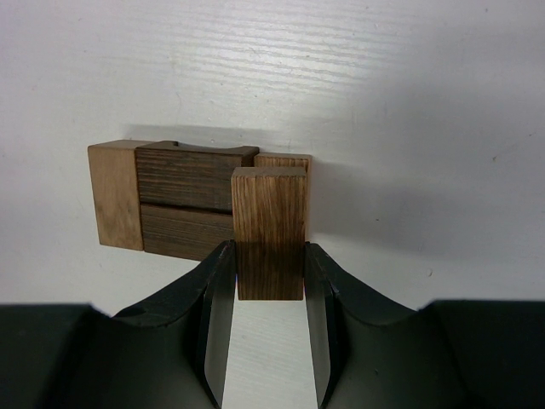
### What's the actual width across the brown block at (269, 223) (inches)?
1.2 in

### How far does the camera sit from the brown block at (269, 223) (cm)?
14.1 cm

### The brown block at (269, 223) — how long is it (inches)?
2.4 in

